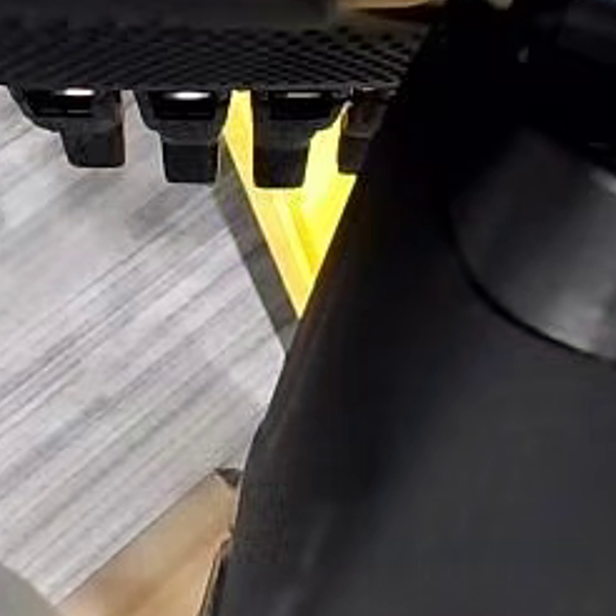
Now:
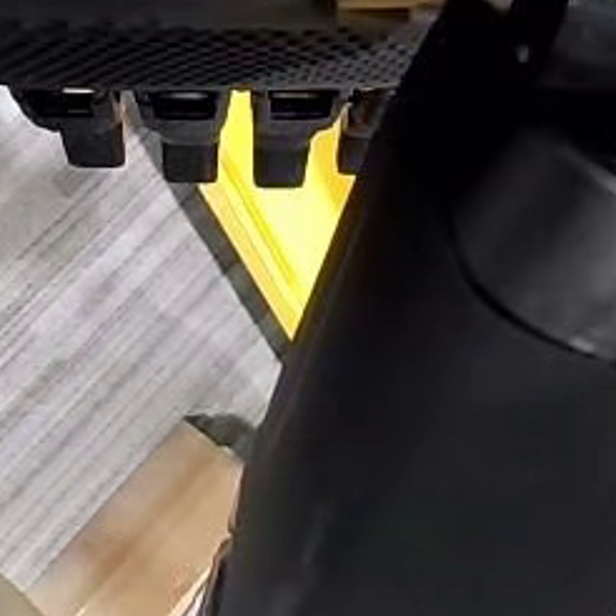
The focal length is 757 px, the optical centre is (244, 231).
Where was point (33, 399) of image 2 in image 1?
[73, 433]
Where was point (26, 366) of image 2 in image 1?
[71, 399]
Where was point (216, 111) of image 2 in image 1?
on the gripper
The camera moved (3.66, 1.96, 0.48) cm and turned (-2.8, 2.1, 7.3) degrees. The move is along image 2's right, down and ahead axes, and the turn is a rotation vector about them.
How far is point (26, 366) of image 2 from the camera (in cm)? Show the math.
Match in image 1: (71, 399)
Lens distortion: small
Without the rotation = (71, 399) rotated by (2.8, -2.1, -7.3) degrees = (64, 384)
Parallax in x = 64 - 26 = 38 px
Pixels from centre = 64 - 244 = -180 px
Depth = (focal length · move right - pixels from centre · move ahead) / parallax = (757 · 3.66 - (-180) · 0.48) / 38 = (2770.62 - (-86.4)) / 38 = 2857.02 / 38 = 75.2 cm
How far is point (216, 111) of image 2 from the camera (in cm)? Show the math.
Match in image 1: it moves with the camera, so can't triangulate
Depth ≈ 15.1 cm
